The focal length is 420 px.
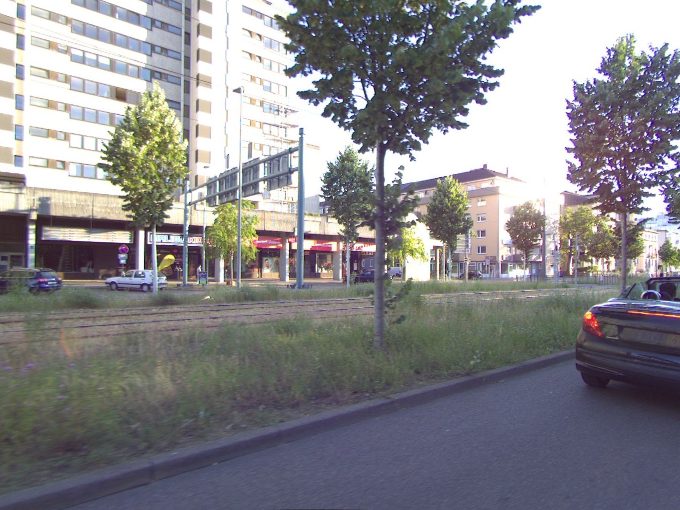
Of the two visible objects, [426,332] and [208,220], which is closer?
[426,332]

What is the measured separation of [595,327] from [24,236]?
34914 mm

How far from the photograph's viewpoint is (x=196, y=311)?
1108cm

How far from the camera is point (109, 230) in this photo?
32.5 m

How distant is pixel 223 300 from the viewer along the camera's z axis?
47.0ft

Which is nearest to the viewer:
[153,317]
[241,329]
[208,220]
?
[241,329]

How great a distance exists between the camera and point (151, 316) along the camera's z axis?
32.0 feet

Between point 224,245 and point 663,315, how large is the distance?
30.3 metres

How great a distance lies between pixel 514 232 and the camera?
36933 millimetres

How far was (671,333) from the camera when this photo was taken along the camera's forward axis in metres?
4.29

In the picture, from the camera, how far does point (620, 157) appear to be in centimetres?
1180

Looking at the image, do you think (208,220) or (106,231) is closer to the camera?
(106,231)

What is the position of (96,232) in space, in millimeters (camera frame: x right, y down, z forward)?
(-19080, -1663, 31851)

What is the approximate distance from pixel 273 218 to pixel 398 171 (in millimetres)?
35182

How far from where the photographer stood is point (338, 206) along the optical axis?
2153 cm

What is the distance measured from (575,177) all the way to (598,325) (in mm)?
9675

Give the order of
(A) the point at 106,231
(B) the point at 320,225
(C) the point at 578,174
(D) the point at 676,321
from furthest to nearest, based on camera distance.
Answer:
(B) the point at 320,225
(A) the point at 106,231
(C) the point at 578,174
(D) the point at 676,321

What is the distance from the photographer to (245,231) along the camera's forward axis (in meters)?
32.6

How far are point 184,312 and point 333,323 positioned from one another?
180 inches

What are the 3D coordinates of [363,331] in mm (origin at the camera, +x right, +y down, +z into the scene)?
(357, 1160, 6626)

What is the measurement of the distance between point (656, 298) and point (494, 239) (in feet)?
235

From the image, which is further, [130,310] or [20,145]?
[20,145]

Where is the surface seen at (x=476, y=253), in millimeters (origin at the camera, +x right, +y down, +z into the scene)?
(24171, -289, 75931)
